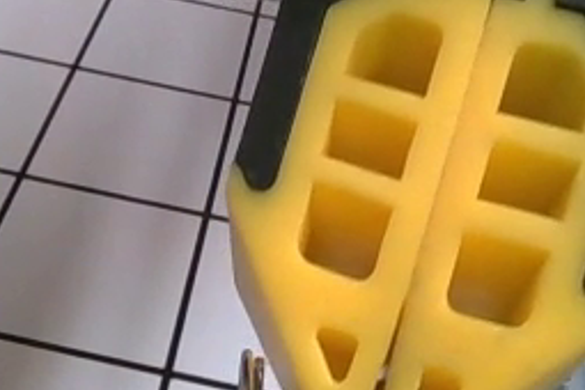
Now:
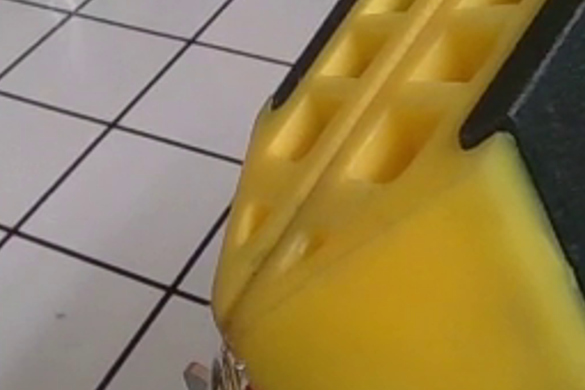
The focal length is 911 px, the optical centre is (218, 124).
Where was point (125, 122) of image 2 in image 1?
out of view
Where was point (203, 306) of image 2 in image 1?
out of view
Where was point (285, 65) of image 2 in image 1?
out of view
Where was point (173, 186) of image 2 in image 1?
out of view
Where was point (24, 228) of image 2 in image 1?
out of view
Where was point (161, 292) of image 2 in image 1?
out of view
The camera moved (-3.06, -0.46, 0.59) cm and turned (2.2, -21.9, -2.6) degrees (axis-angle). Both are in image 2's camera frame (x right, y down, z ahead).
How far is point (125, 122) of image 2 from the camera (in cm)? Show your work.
Same point in image 1: out of view, so can't triangulate
Estimated depth ~ 56.1 cm
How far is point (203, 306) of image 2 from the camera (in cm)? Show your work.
Same point in image 1: out of view, so can't triangulate
Estimated depth ~ 44.2 cm
